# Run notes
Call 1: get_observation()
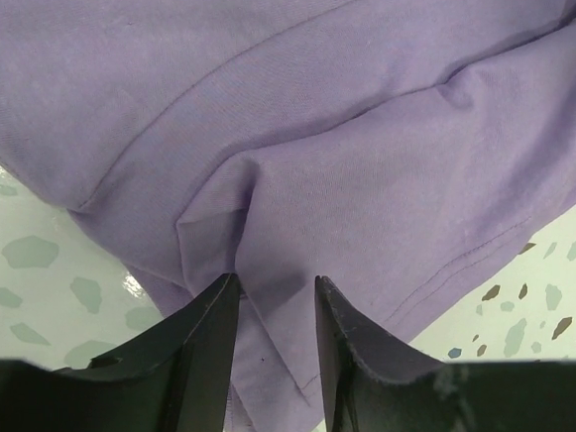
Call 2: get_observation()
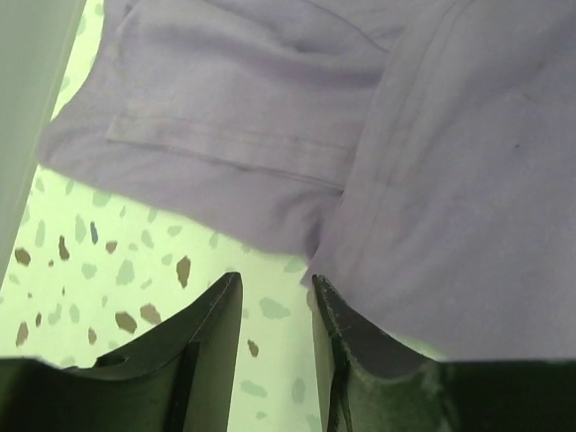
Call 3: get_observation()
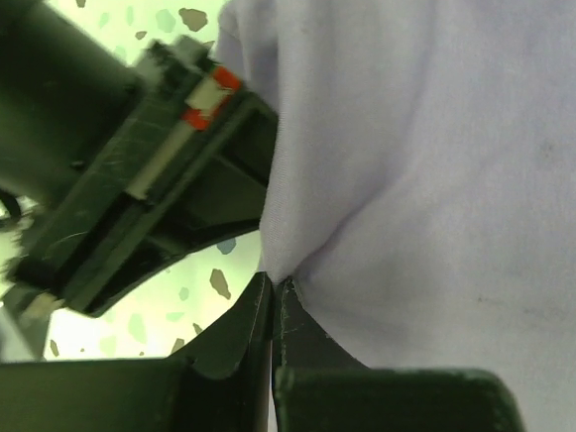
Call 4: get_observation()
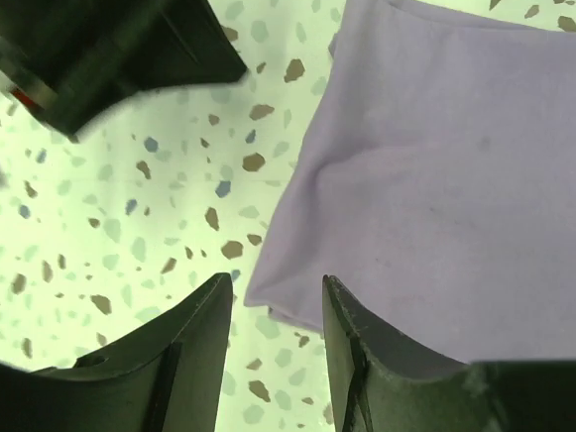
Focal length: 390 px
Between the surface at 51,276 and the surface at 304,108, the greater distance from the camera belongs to the surface at 51,276.
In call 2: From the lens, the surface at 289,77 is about 22.5 centimetres away.
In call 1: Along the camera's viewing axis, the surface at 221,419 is 11.5 centimetres out.
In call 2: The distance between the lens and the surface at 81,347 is 28.2 centimetres.
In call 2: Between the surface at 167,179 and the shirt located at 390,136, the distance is 14.6 centimetres.
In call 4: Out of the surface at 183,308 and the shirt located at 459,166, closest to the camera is the surface at 183,308.
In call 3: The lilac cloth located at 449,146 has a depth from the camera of 15.2 centimetres.
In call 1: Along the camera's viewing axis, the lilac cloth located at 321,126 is 15.4 centimetres out.
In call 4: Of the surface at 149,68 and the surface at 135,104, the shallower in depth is the surface at 149,68.
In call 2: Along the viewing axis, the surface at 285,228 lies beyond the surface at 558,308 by 5.6 centimetres.
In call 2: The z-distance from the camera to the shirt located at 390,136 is 20.4 centimetres.
